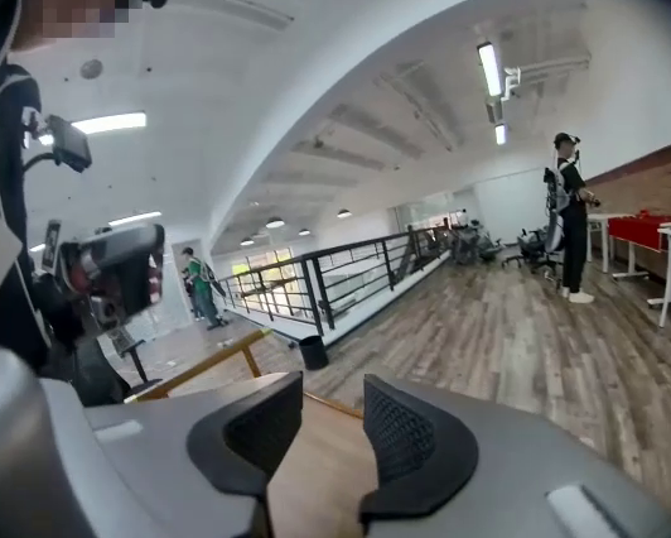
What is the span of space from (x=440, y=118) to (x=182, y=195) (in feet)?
22.027

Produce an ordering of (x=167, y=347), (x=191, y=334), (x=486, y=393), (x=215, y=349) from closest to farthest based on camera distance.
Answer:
(x=486, y=393)
(x=215, y=349)
(x=167, y=347)
(x=191, y=334)

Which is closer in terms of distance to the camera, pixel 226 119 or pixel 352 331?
pixel 352 331

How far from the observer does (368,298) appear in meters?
2.901

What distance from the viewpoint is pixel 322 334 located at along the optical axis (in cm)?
196.4

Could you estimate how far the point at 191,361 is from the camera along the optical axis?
2116mm

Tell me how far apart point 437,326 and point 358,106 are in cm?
389.2

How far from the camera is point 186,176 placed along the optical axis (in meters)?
3.641

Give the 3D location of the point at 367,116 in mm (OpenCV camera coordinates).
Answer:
(661, -3159, 3365)

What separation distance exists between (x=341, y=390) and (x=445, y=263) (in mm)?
4471

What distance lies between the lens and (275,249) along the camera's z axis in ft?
21.152

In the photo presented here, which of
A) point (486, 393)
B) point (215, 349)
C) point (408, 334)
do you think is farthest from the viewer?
point (215, 349)

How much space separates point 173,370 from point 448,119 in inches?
270.72

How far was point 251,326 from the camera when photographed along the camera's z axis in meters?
3.196

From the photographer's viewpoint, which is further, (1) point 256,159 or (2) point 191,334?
(2) point 191,334

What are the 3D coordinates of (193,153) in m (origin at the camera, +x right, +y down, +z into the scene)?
(-2.866, -2.392, 3.034)

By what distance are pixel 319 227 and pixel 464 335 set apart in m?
6.042

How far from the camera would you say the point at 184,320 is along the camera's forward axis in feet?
14.430

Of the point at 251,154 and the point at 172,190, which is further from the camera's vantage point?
the point at 172,190

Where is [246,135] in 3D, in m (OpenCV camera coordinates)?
(-1.172, -1.786, 2.131)

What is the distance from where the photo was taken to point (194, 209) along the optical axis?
4657mm

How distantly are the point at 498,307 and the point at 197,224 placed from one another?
673.2cm

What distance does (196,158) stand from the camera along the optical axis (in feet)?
10.554
